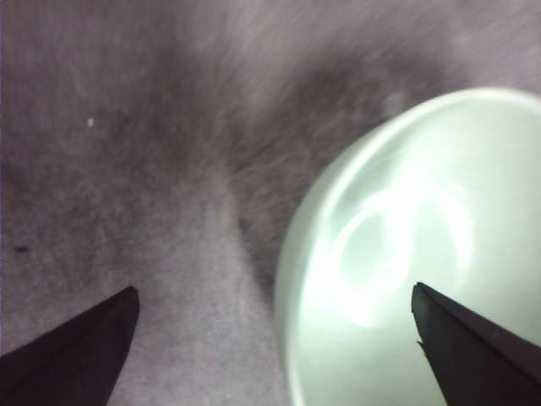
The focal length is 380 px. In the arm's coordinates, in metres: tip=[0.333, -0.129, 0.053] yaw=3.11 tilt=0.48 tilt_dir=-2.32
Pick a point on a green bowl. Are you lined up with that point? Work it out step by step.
Green bowl: pixel (431, 200)
Spot straight below the gripper: (279, 295)
Offset right in the image: about 0.075 m
Offset up in the image: about 0.030 m
Image right, in the arm's axes = (cos(yaw), sin(yaw)) = (cos(3.11), sin(3.11)) = (-1.000, 0.032)
Image up, in the arm's axes = (-sin(yaw), cos(yaw)) = (-0.032, -1.000)
Move = offset right * image right + offset up * image up = 0.075 * (-1.000, 0.032) + 0.030 * (-0.032, -1.000) = (-0.076, -0.028) m
New position = tip + move = (0.333, -0.129) + (-0.076, -0.028) = (0.257, -0.157) m
Distance to move = sqrt((-0.076)^2 + (-0.028)^2) = 0.081 m
Lined up (within 0.02 m)? 0.081 >= 0.02, so no
